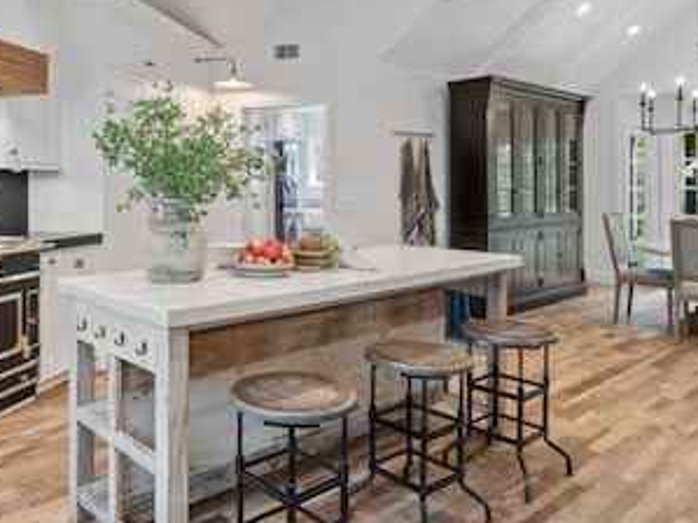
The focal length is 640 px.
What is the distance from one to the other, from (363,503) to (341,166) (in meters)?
3.45

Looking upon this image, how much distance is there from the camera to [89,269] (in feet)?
13.0

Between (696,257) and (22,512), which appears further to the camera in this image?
(696,257)

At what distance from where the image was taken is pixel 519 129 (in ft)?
22.4

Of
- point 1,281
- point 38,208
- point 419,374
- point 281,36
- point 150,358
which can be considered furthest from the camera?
point 281,36

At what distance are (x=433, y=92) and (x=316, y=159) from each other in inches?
52.9

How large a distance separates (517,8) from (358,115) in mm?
1798

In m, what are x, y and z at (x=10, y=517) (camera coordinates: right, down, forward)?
(-1.29, 0.97, 2.37)

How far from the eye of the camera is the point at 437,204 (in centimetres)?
627

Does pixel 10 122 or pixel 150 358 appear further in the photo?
pixel 10 122

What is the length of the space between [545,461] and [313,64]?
3.64 metres

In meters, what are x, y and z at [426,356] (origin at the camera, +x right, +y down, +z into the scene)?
(0.26, 0.34, 2.55)

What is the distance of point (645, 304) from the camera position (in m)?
7.35

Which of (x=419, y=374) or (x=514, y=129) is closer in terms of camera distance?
(x=419, y=374)

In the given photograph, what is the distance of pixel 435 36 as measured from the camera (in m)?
5.71

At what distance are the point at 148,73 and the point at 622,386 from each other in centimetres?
378

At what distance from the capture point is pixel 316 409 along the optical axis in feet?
6.36

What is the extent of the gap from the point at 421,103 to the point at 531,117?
4.56 ft

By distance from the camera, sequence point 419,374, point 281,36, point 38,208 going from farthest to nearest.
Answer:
point 281,36 > point 38,208 > point 419,374

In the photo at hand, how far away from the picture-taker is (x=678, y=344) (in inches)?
225

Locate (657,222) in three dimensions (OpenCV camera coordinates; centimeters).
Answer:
(357, -54, 853)

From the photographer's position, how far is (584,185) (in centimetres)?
878

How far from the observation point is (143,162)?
216cm
